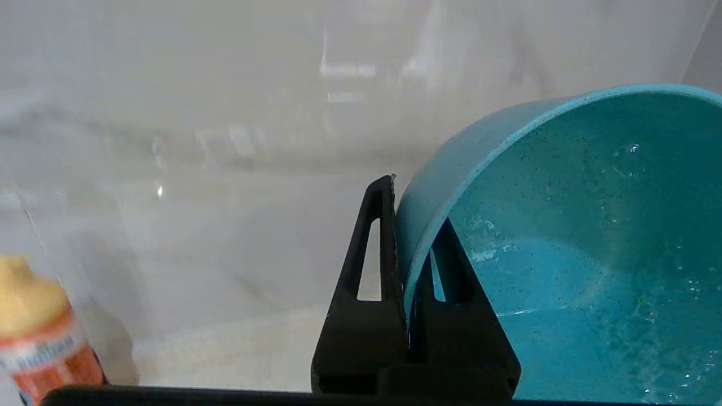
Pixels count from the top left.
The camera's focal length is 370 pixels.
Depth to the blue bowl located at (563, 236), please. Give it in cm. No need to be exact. 16
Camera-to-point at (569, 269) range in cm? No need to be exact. 16
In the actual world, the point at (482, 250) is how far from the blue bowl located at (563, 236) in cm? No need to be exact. 3
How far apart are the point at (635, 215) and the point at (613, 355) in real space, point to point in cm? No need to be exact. 6
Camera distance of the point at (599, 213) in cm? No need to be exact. 15
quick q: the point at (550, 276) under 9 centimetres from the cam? No
